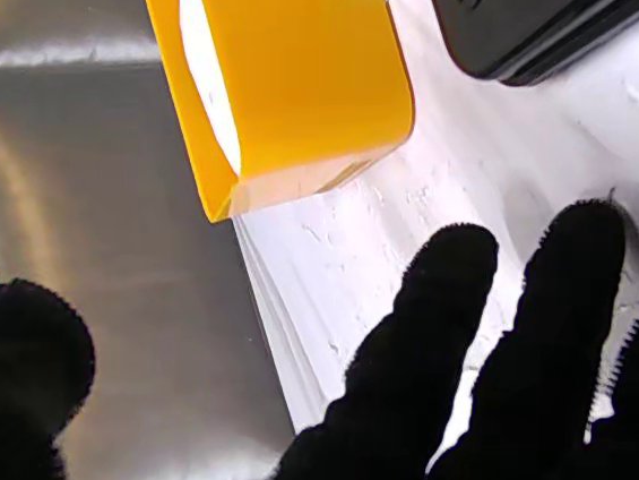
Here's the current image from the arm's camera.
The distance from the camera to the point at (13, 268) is 52.3 cm.
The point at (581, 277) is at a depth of 12.9 cm.
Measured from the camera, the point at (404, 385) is 12.7 cm away.
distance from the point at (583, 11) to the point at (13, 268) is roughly 50.5 cm
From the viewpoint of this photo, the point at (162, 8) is 28.9 cm away.
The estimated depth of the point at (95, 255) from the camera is 54.2 cm.
